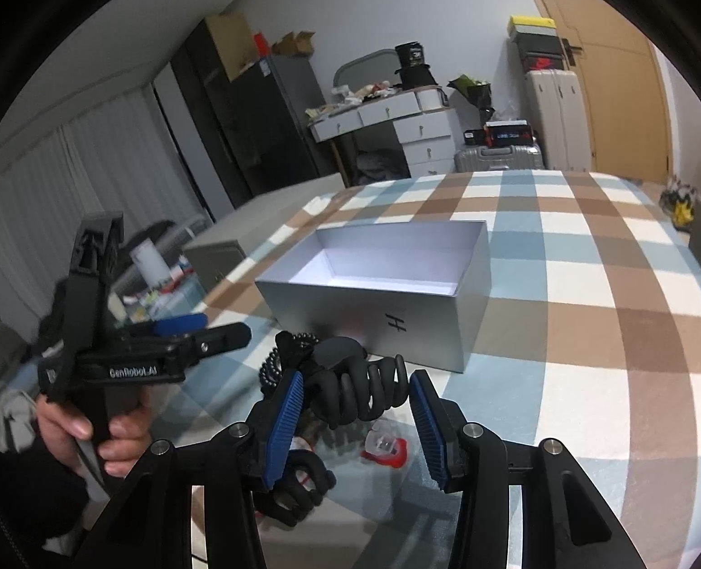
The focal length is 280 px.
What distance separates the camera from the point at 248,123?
6.387 feet

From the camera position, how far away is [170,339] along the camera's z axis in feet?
0.468

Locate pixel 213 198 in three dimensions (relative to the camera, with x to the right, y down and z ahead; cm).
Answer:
(-156.5, -100.9, 281.8)

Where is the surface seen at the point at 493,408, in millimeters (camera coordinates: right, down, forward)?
(84, 72, 136)

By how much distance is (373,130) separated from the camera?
6.498ft

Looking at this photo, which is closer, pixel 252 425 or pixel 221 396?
pixel 252 425

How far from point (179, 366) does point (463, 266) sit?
224 millimetres

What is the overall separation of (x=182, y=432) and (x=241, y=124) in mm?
2474

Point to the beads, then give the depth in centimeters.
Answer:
(269,369), 21.5 centimeters

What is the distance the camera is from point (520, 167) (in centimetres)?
109.3

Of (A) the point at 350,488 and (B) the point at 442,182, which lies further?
(B) the point at 442,182

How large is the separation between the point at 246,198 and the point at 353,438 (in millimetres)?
2871

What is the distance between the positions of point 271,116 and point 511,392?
2.270m

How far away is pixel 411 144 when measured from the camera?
61.18 inches

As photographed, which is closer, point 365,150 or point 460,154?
point 460,154

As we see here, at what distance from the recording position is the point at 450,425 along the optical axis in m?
0.071

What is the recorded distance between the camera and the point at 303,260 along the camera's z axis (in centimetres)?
29.0

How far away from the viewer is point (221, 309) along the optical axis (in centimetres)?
37.7
